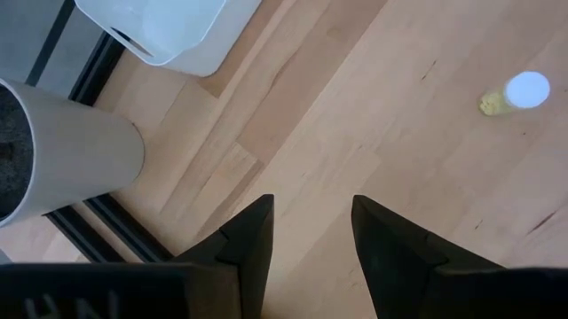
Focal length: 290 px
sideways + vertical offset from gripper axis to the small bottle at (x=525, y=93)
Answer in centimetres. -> It's 16.5 centimetres right and 3.2 centimetres up in the gripper's frame.
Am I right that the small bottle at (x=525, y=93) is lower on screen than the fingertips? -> No.
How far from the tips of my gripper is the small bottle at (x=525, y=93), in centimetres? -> I estimate 20.5 centimetres.
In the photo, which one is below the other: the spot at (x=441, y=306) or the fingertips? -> The spot at (x=441, y=306) appears below the fingertips in the photo.
